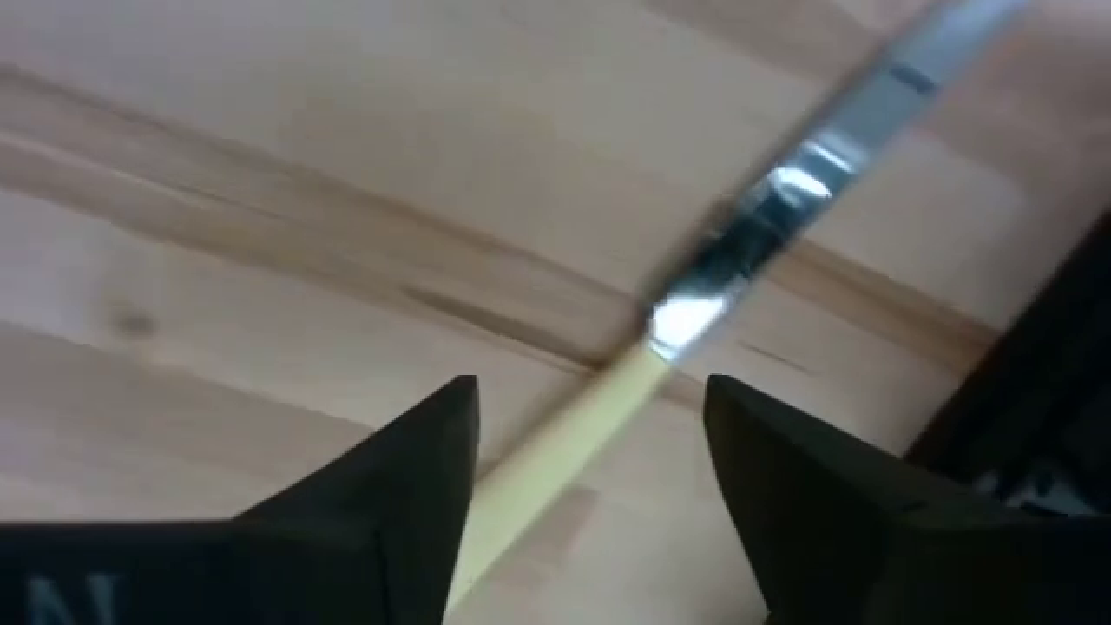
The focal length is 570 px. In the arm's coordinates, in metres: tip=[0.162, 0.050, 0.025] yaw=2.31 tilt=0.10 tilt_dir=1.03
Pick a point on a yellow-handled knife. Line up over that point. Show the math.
Yellow-handled knife: at (696, 330)
Going straight down, the gripper lands at: (588, 317)
Error right in the image ≈ 0.027 m
Error up in the image ≈ -0.003 m
Image right, in the arm's axes = (cos(yaw), sin(yaw)) = (cos(2.31), sin(2.31)) = (-0.674, 0.739)
Image up, in the arm's axes = (-sin(yaw), cos(yaw)) = (-0.739, -0.674)
Move = error right × image right + error up × image up = 0.027 × (-0.674, 0.739) + (-0.003) × (-0.739, -0.674) = (-0.016, 0.022) m
New position = tip + move = (0.162, 0.050) + (-0.016, 0.022) = (0.146, 0.072) m
Distance to move = √((-0.016)² + 0.022²) = 0.027 m
Lined up already (within 0.02 m)? 0.027 ≥ 0.02, so no
